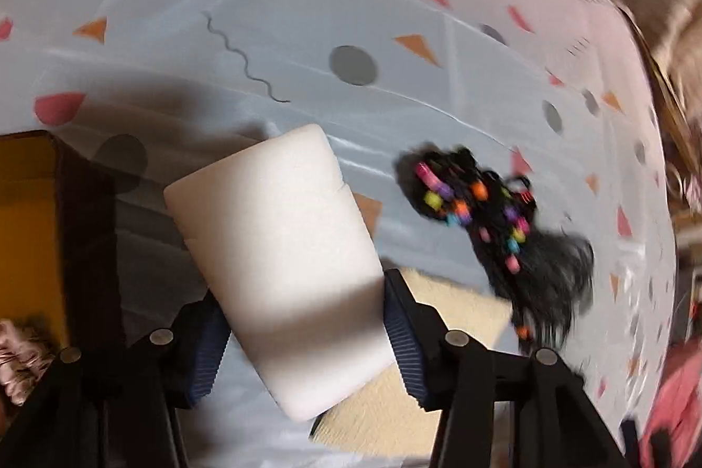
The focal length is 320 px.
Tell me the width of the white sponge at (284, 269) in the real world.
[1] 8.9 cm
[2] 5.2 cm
[2]
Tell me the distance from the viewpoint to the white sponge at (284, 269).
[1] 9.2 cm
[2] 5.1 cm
[1]
